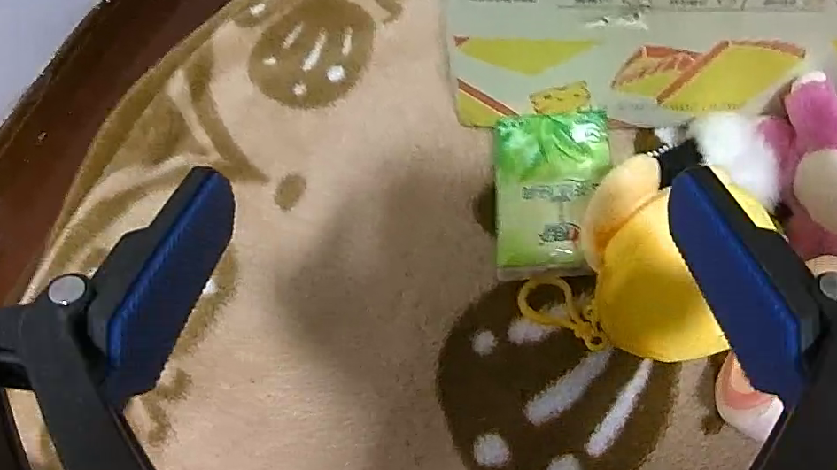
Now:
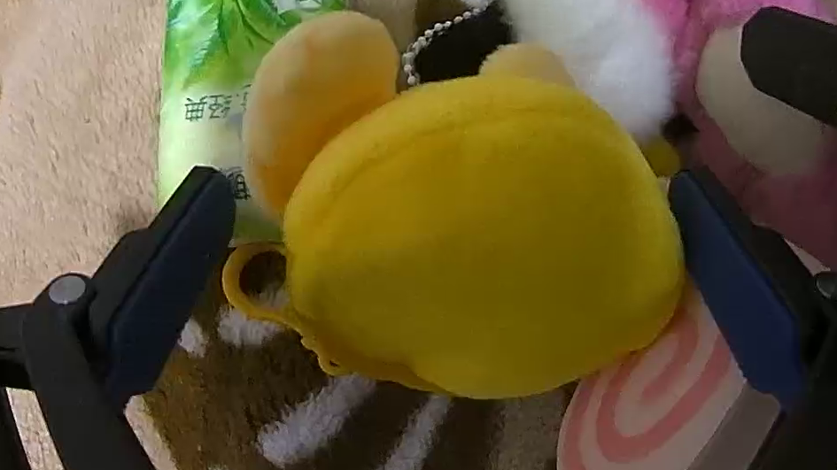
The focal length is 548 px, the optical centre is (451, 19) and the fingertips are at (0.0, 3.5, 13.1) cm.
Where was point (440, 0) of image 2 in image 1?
[648, 138]
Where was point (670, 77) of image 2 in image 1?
[778, 181]
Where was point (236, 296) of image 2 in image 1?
[527, 310]
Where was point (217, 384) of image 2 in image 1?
[500, 371]
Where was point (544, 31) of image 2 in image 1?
[715, 156]
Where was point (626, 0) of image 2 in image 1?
[756, 139]
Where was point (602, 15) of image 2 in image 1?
[743, 148]
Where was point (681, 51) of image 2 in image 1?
[785, 167]
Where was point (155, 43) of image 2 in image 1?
[469, 154]
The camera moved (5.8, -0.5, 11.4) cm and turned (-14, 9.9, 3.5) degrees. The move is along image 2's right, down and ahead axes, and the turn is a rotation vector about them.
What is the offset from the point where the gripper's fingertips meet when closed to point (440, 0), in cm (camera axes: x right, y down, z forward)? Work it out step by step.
In image 1: (648, 138)
Lens distortion: too large to triangulate
Depth ≈ 16.9 cm
Right of the camera = (x − centre x) × depth / focal length = (440 − 451) × 16.9 / 548 = -0.3 cm
Down from the camera = (y − centre y) × depth / focal length = (0 − 19) × 16.9 / 548 = -0.6 cm
Offset = (right, down, depth) − fingertips = (-0.3, -0.6, 16.9) − (0.0, 3.5, 13.1) = (-0.3, -4.1, 3.8) cm
Would closing now pinch that exact spot? no
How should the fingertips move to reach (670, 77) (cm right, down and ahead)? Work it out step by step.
In image 1: (778, 181)
Lens distortion: too large to triangulate
Depth ≈ 13.1 cm
Right of the camera ≈ 5.6 cm
Down from the camera ≈ 1.5 cm
Offset = (right, down, depth) − fingertips = (5.6, 1.5, 13.1) − (0.0, 3.5, 13.1) = (5.6, -2.0, 0.0) cm
Would closing now pinch that exact spot? no
